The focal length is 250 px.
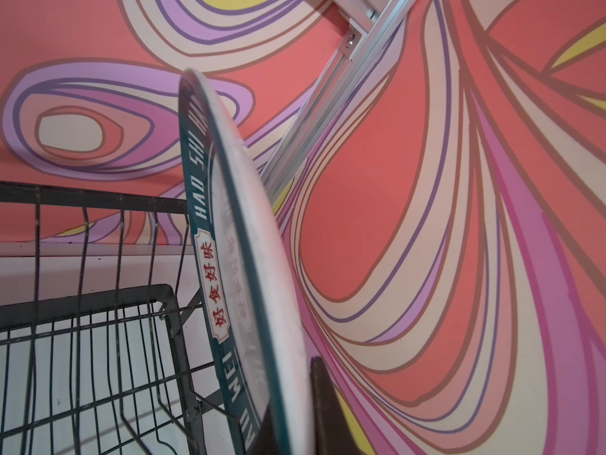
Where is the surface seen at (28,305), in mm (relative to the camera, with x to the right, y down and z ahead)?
(-291, 78, 267)

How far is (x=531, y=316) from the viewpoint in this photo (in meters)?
0.189

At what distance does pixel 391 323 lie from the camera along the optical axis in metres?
0.274

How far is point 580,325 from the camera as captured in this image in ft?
0.559

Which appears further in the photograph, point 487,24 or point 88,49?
point 88,49

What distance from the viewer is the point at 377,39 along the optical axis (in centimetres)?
29.9

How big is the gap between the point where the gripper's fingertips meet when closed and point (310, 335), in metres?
0.289

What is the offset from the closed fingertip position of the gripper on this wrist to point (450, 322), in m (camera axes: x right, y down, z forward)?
(0.129, 0.029, 0.136)

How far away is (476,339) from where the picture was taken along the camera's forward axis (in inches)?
8.44

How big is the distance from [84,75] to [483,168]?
397 millimetres

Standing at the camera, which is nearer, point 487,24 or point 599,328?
point 599,328

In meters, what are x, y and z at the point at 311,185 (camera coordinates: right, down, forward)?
(0.013, -0.060, 0.394)

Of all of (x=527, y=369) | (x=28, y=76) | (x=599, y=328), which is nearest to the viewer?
(x=599, y=328)

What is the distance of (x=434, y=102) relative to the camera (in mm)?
258

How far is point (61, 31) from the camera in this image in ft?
0.758

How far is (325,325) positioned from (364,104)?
0.908 ft

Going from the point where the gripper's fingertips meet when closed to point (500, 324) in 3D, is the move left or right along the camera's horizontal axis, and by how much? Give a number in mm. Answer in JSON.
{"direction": "right", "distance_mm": 153}

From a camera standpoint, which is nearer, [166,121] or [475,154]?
[475,154]

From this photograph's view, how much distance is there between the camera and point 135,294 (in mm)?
340

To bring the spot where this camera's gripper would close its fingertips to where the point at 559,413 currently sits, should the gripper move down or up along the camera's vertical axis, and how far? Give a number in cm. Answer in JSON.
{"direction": "down", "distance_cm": 6.7}

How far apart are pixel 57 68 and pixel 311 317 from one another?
0.389 m

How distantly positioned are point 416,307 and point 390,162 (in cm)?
14.9

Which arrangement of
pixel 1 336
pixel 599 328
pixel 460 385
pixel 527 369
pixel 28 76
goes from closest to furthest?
1. pixel 599 328
2. pixel 527 369
3. pixel 460 385
4. pixel 28 76
5. pixel 1 336

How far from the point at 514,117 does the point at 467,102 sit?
0.042 metres

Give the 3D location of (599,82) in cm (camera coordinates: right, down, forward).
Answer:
(19.9, -9.1, 17.2)

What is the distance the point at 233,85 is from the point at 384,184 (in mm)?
220

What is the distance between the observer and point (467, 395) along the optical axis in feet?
0.709
